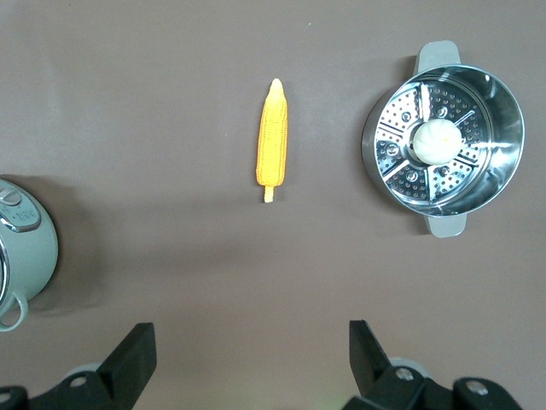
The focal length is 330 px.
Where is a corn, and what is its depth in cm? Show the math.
Position in the image: (274, 124)
Edge pixels: (268, 202), (277, 78)
Span in pixels = sqrt((277 - 268)^2 + (202 - 78)^2) = 124 px
True span: about 21.0 cm
Distance from the camera = focal length * true span / span in pixels = 330 * 21.0 / 124 = 55.9 cm
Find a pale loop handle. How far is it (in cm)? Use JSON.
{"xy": [23, 305], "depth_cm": 52.1}
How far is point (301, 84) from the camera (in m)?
0.575
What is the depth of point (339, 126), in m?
0.587
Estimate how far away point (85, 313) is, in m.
0.647
